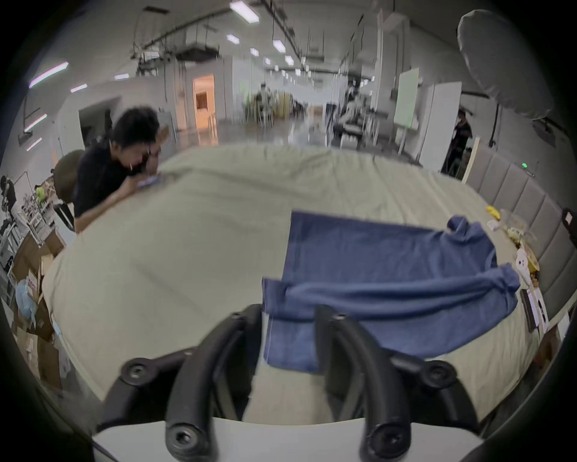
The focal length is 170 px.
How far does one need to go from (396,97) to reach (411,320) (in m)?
6.111

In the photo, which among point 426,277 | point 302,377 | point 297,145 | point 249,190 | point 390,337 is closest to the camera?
point 302,377

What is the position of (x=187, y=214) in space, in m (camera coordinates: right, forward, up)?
(-0.239, 0.358, 0.040)

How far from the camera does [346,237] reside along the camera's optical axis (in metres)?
0.319

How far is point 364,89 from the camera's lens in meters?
4.459

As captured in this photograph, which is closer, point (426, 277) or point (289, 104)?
point (426, 277)

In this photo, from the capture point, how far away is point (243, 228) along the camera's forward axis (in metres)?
0.329

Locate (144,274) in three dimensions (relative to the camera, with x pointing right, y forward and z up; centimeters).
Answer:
(-25.6, 22.7, -7.5)

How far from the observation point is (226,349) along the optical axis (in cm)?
6.2

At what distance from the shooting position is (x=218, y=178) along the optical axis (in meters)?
0.506

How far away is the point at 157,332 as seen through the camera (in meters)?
0.161

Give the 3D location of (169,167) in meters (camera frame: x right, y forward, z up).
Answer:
(-0.565, 0.647, 0.304)

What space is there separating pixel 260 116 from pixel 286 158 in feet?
17.107

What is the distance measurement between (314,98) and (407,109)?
12.083 ft

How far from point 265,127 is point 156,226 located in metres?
5.189

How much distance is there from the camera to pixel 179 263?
9.97 inches

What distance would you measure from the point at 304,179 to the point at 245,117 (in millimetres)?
6620

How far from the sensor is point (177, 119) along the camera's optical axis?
188.71 inches

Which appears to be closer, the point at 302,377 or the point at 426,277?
the point at 302,377

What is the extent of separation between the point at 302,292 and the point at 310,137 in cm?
413.9

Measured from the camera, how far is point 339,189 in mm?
468

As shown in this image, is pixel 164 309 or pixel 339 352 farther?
pixel 164 309

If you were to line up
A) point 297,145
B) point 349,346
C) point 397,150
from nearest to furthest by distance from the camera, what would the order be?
point 349,346
point 297,145
point 397,150
